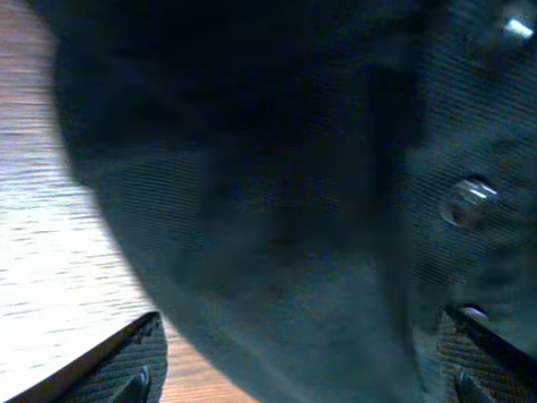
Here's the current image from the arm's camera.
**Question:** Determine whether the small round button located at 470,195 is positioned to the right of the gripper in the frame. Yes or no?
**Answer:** yes

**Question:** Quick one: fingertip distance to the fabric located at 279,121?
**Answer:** 5.4 cm

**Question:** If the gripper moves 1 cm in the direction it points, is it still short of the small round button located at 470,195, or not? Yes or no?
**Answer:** yes

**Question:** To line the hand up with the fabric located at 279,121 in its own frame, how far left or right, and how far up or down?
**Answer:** 0.6 cm to the left, then 4.9 cm up

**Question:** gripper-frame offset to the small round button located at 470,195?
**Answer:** 4.9 cm to the right, then 2.7 cm up, then 2.5 cm forward

